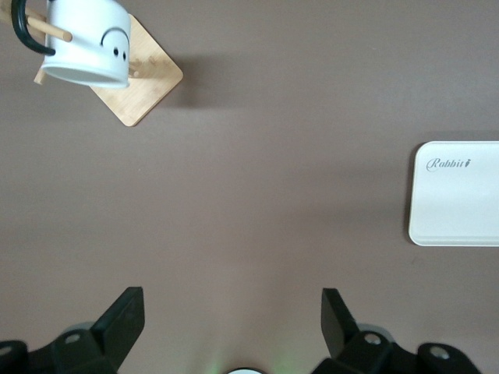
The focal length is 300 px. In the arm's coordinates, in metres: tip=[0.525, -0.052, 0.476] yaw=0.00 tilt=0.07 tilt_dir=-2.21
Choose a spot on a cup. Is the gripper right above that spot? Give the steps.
Cup: at (94, 60)
Where the gripper would land: (256, 187)
Error right in the image ≈ -0.169 m
Error up in the image ≈ 0.184 m
Image right, in the arm's axes = (cos(yaw), sin(yaw)) = (cos(0.00), sin(0.00)) = (1.000, 0.000)
Image up, in the arm's axes = (-sin(yaw), cos(yaw)) = (0.000, 1.000)
Move = error right · image right + error up · image up = -0.169 · (1.000, 0.000) + 0.184 · (0.000, 1.000) = (-0.169, 0.184) m
New position = tip + move = (0.525, -0.052) + (-0.169, 0.184) = (0.356, 0.132) m
Length of the move = √((-0.169)² + 0.184²) = 0.250 m
Lined up (within 0.02 m)? 0.250 ≥ 0.02, so no
